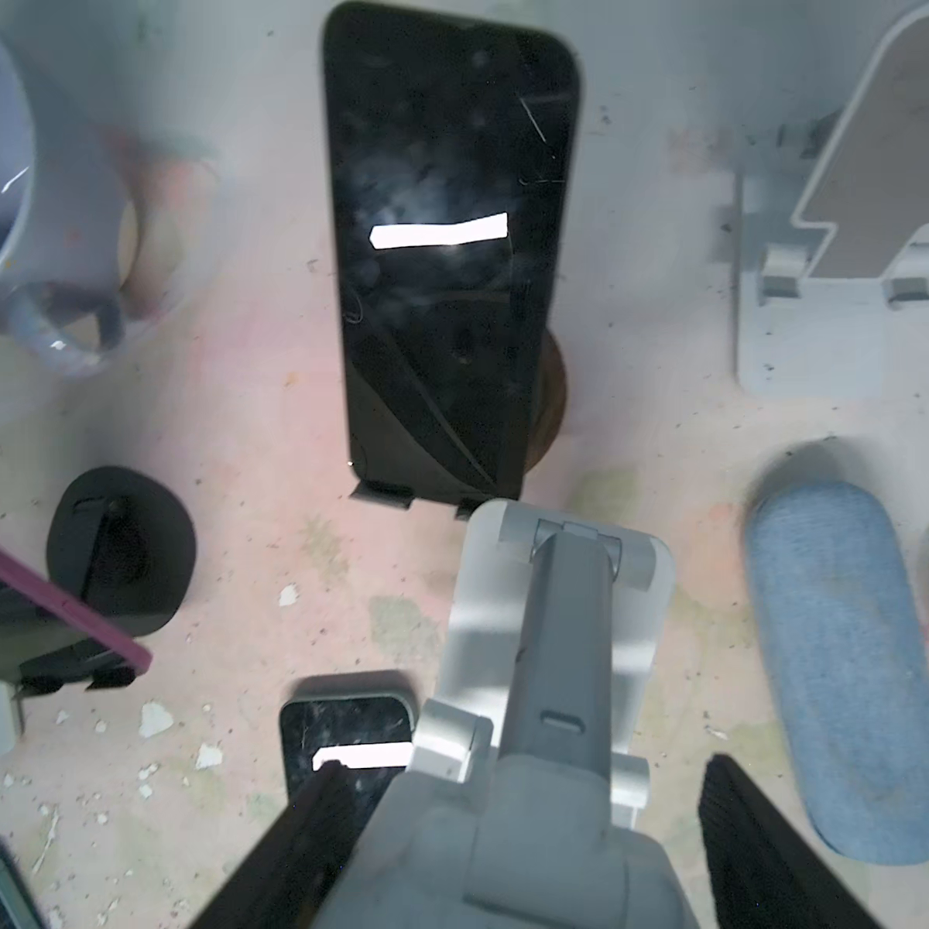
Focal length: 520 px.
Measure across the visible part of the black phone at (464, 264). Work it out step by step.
Actual span ≈ 7.0 cm
Endpoints: (336, 248), (554, 276)
Span in pixels = sqrt((554 - 336)^2 + (276 - 248)^2) = 220 px
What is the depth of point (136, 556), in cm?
27.4
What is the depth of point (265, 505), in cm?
27.5
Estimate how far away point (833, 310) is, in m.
0.247
